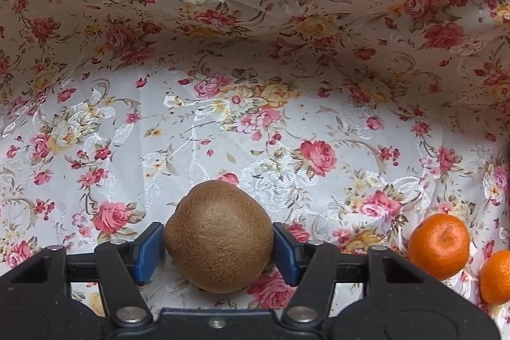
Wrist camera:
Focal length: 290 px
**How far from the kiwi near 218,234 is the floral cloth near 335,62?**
17.0 centimeters

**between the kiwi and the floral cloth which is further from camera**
the floral cloth

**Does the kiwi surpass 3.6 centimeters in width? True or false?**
true

